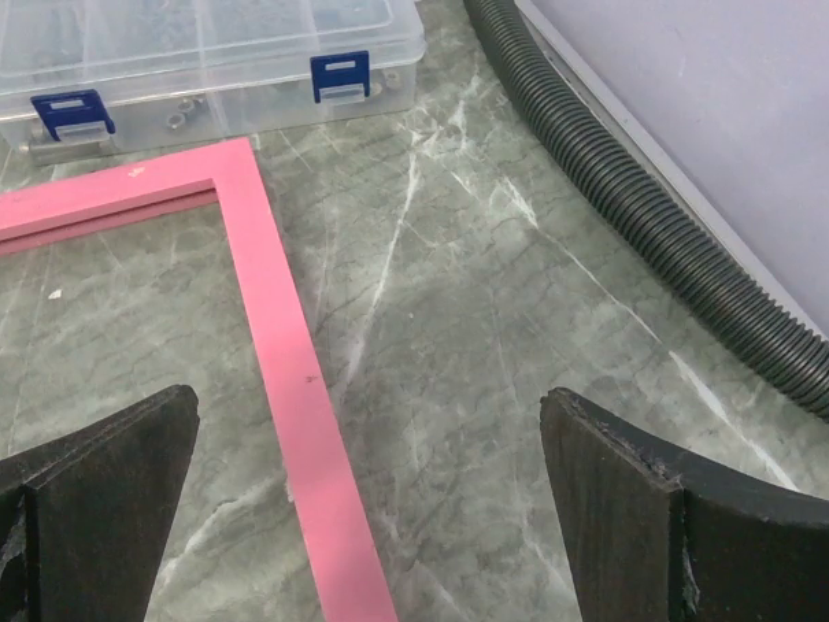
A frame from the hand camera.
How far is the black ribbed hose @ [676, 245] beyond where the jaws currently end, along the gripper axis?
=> Approx. 3.8 inches.
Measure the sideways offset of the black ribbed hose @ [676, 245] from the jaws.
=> Right 4.7 inches.
